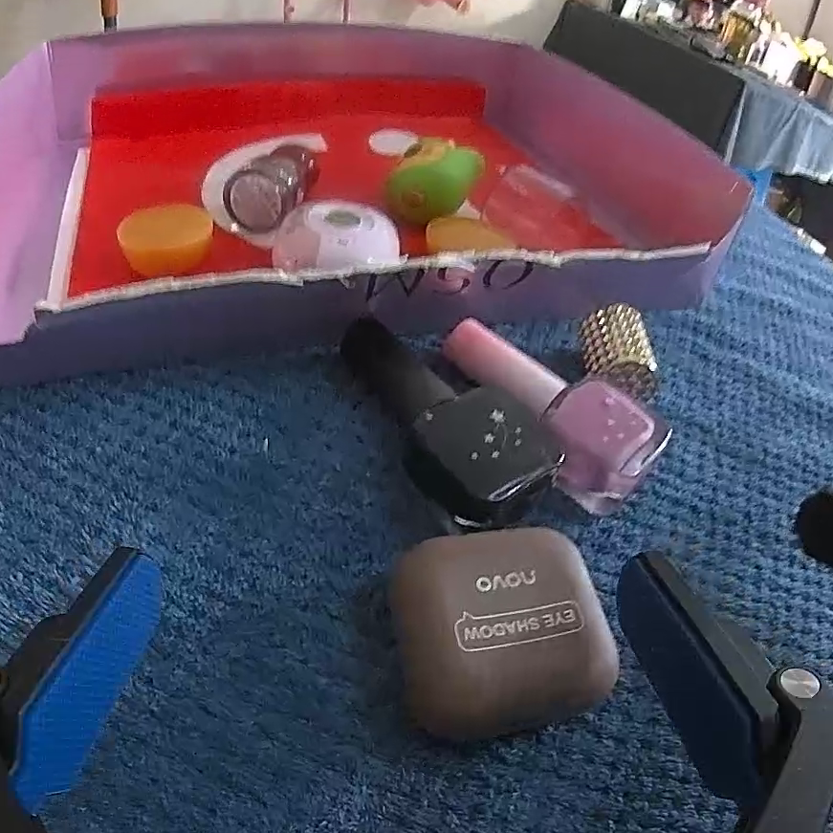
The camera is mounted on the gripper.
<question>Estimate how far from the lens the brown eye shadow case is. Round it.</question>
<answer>5 inches</answer>
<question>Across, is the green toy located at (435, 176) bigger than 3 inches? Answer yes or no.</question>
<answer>no</answer>
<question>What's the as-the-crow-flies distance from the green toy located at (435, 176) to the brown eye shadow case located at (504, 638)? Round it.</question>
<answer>8 inches</answer>
